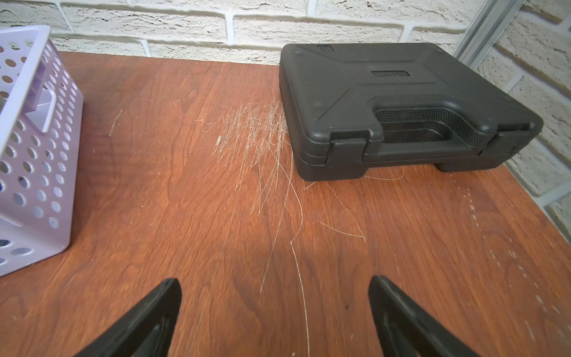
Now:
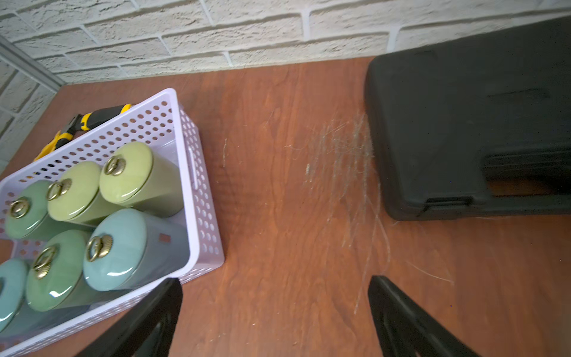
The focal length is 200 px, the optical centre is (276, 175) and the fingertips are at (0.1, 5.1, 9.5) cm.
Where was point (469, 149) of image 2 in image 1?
[362, 100]
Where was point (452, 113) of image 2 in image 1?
[347, 78]
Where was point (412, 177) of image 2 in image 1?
[317, 116]
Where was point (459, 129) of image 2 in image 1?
[354, 87]
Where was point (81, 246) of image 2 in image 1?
out of view
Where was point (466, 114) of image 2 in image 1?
[357, 79]
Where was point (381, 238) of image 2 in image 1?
[294, 201]
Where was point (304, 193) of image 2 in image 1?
[211, 162]
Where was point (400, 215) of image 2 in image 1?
[311, 165]
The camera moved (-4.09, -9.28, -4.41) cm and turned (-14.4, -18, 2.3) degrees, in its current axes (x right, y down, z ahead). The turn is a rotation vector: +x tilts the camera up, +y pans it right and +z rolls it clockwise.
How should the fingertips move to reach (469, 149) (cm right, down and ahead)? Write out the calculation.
In image 1: (362, 100)
Lens distortion: small
Without the rotation = (362, 100) rotated by (14.4, 18, -2.3) degrees = (471, -1)
Disparity in y = -1 - 149 = -150 px
Pixels from centre = -1 - 175 = -176 px
Depth = (focal length * move down - pixels from centre * move ahead) / disparity = (200 * (-9.28) - (-176) * (-4.41)) / (-150) = (-1856 - 776.16) / (-150) = -2632.16 / (-150) = 17.5 cm
Right of the camera ~ 16.9 cm
Down from the camera ~ -2.1 cm
From the fingertips = (right, down, depth) - fingertips = (16.9, -2.1, 17.5) - (0.1, 5.1, 9.5) = (16.8, -7.2, 8.0) cm
Would closing now pinch that exact spot? no
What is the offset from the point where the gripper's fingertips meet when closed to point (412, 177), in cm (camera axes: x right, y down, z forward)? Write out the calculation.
In image 1: (317, 116)
Lens distortion: small
Without the rotation = (317, 116) rotated by (14.4, 18, -2.3) degrees = (396, 39)
Disparity in y = 39 - 177 = -138 px
Pixels from centre = 39 - 175 = -136 px
Depth = (focal length * move down - pixels from centre * move ahead) / disparity = (200 * (-9.28) - (-136) * (-4.41)) / (-138) = (-1856 - 599.76) / (-138) = -2455.76 / (-138) = 17.8 cm
Right of the camera = (x - centre x) * depth / focal length = (412 - 276) * 17.8 / 200 = 12.1 cm
Down from the camera = (y - centre y) * depth / focal length = (177 - 175) * 17.8 / 200 = 0.2 cm
From the fingertips = (right, down, depth) - fingertips = (12.1, 0.2, 17.8) - (0.1, 5.1, 9.5) = (12.0, -4.9, 8.3) cm
Would closing now pinch that exact spot? no
